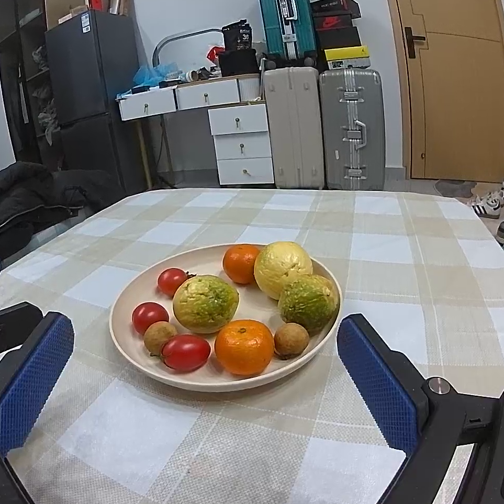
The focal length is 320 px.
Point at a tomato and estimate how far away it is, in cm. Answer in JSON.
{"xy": [186, 351], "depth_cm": 22.3}
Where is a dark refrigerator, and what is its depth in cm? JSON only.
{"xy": [92, 56], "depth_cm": 248.1}
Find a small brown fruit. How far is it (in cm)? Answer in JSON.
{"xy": [290, 337], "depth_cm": 22.4}
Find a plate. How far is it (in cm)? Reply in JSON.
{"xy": [203, 262], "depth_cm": 37.7}
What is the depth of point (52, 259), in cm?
46.5
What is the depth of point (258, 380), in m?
0.191
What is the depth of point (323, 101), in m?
1.943
